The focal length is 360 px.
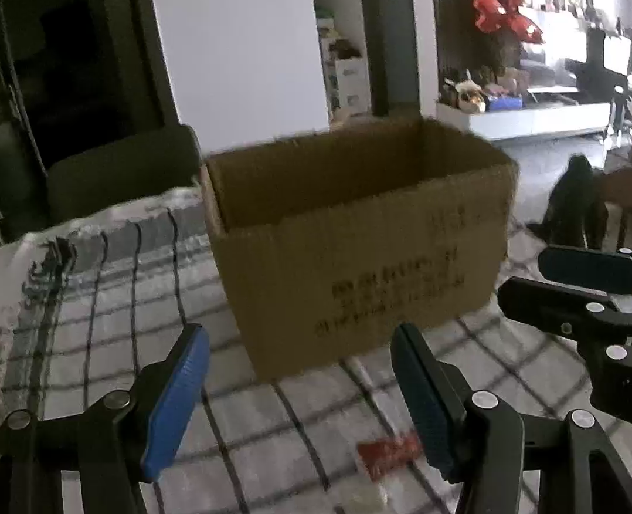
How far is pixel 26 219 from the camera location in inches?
51.95

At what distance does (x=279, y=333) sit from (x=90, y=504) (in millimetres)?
209

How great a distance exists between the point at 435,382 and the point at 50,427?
0.323 ft

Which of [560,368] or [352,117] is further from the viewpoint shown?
[352,117]

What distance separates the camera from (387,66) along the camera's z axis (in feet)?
9.730

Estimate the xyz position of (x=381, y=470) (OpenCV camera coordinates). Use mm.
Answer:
(45, 142, 207)

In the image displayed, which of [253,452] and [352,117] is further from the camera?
[352,117]

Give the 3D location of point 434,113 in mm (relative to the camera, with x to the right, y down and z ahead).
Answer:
(890, -1053, 2434)

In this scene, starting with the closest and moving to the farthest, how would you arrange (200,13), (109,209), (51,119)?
(109,209) < (200,13) < (51,119)

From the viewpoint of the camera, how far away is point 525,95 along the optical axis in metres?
2.153

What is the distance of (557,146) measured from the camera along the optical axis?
2496 millimetres

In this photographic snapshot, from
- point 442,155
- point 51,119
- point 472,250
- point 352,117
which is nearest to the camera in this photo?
point 472,250

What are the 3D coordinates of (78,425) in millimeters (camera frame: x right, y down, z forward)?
(-55, 41, 65)

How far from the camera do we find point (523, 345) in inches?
11.02

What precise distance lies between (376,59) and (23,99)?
301.0cm

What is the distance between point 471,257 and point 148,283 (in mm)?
363

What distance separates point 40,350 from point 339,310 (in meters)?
0.356

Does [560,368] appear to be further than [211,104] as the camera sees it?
No

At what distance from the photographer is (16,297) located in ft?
1.355

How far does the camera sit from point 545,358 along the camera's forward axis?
26.3 centimetres

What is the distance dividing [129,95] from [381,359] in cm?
147.6

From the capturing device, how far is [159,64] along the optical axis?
109.4 centimetres

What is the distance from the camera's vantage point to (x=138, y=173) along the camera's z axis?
0.651m
